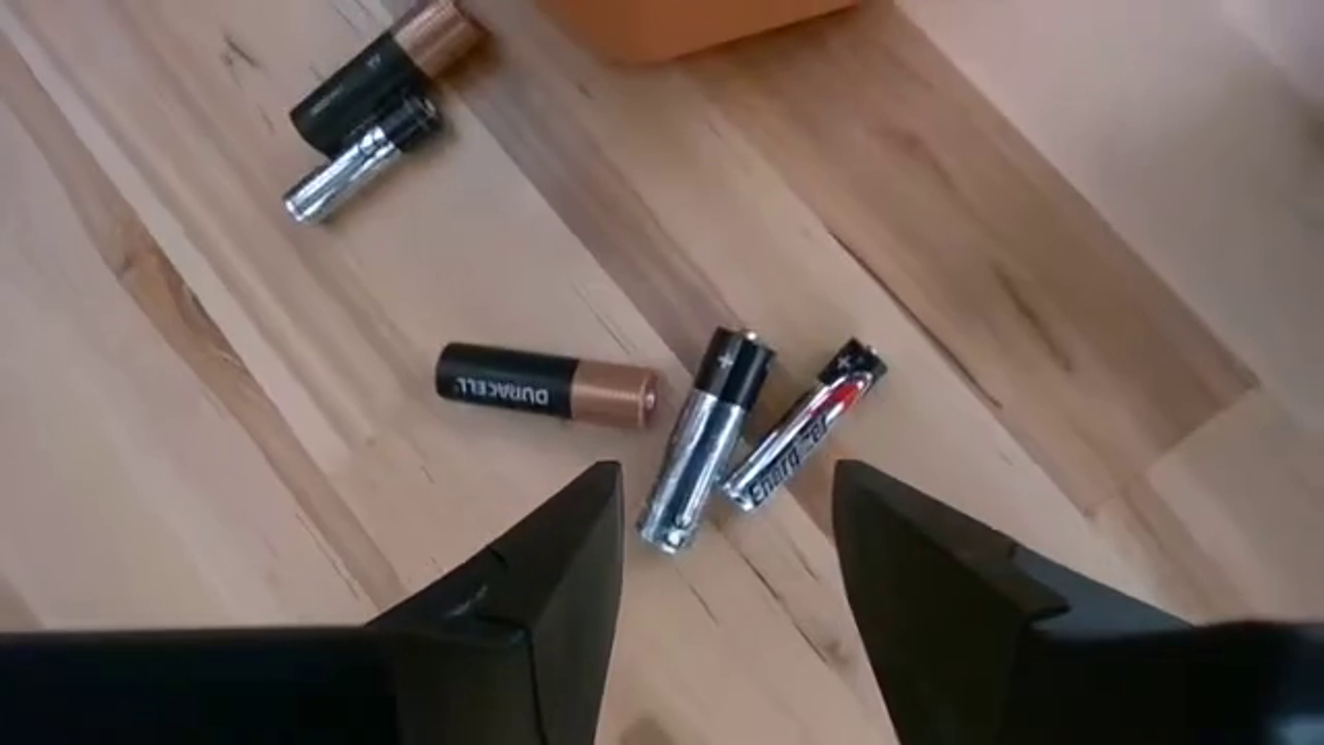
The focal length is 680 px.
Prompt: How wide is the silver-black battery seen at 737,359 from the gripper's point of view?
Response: About 1.3 cm across.

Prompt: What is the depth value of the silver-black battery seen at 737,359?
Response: It's roughly 14.1 cm from the lens.

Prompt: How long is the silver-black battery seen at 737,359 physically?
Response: 5.0 cm end to end.

